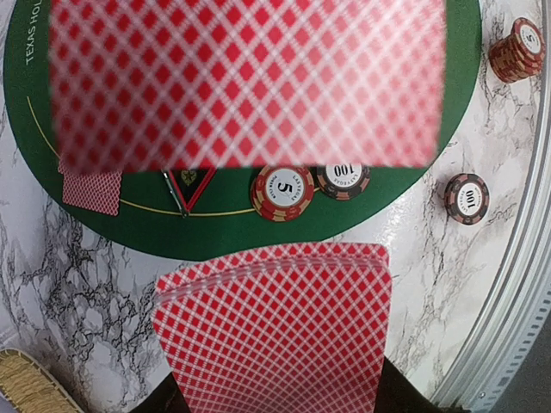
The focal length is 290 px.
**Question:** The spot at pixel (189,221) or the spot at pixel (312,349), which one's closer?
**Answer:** Checking the spot at pixel (312,349) against the spot at pixel (189,221), the one with less depth is the spot at pixel (312,349).

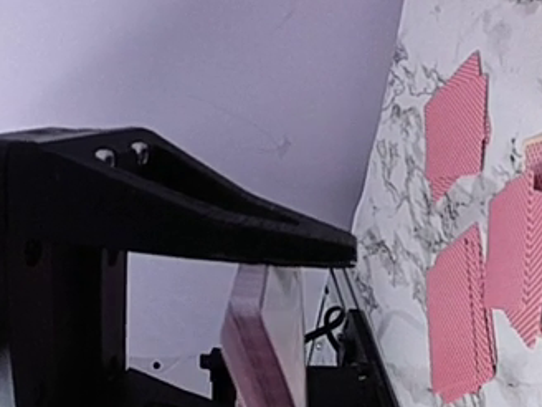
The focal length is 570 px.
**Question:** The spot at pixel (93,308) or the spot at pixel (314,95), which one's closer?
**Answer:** Checking the spot at pixel (314,95) against the spot at pixel (93,308), the one with less depth is the spot at pixel (93,308).

